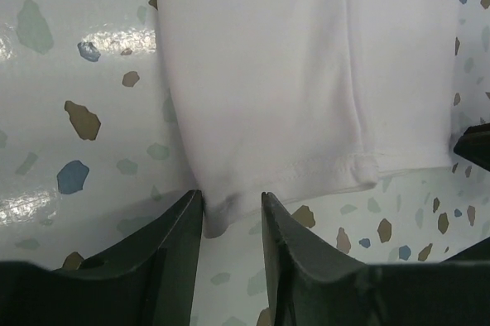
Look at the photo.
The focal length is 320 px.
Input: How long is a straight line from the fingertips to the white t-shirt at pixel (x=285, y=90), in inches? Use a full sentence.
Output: The white t-shirt at pixel (x=285, y=90) lies roughly 2.9 in from the fingertips.
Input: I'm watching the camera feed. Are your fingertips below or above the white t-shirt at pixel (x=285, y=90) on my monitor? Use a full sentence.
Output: In the image, the fingertips are below the white t-shirt at pixel (x=285, y=90).
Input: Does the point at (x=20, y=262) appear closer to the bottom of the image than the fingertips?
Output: Yes.
